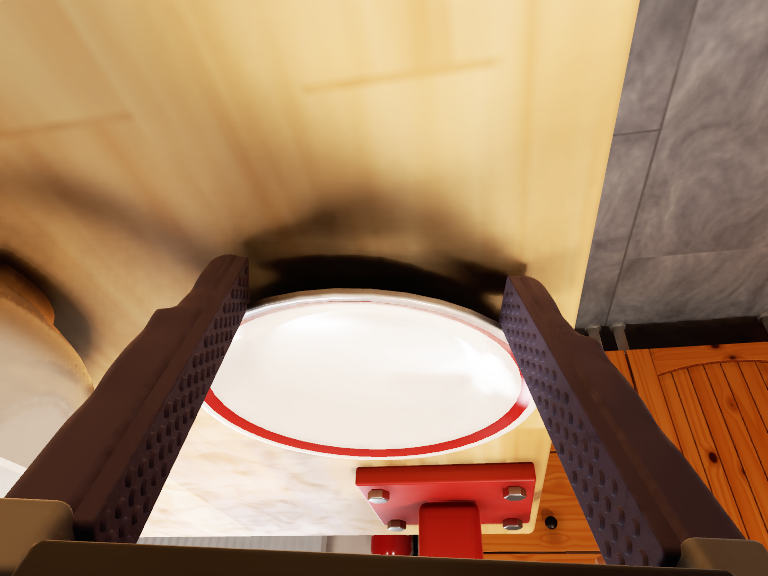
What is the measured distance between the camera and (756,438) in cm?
139.6

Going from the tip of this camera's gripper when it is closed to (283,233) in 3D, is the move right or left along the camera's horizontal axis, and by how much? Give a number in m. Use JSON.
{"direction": "left", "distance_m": 0.029}

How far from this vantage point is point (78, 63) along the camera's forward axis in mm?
120

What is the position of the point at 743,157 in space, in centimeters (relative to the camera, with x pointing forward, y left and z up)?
(124.3, -85.3, 31.0)

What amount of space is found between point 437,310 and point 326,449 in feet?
0.43

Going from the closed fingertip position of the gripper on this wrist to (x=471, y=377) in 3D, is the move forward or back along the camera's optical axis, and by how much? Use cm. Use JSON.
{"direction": "forward", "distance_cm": 5.2}

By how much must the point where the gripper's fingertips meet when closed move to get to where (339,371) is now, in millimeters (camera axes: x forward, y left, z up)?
(55, 17, -35)

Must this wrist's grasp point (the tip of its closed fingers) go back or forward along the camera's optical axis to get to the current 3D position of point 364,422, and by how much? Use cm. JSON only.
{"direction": "forward", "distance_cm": 8.7}

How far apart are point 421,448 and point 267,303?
13.3 centimetres

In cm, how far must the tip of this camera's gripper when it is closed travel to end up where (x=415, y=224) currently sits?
2.5

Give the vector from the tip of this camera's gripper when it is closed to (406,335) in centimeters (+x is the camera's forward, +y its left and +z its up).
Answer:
(3.1, -1.1, -1.8)

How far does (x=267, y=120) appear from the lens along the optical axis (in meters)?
0.13

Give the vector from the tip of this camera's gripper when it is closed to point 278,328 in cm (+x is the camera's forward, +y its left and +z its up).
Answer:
(2.8, 3.7, -1.5)

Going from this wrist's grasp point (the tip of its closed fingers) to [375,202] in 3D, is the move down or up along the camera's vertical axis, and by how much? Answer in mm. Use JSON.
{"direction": "up", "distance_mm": 25}

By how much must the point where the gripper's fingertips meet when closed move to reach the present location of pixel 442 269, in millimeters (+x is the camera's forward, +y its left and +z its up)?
(7, -22, 7)

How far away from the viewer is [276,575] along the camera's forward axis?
2.22 inches

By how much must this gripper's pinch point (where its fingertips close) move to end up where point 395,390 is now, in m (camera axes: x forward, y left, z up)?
(0.067, -0.007, -0.046)

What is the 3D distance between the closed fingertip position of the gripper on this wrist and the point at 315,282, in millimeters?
26

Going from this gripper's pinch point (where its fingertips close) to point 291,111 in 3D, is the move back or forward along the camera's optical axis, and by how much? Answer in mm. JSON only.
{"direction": "back", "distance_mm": 40}

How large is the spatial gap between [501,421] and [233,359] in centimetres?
11.7
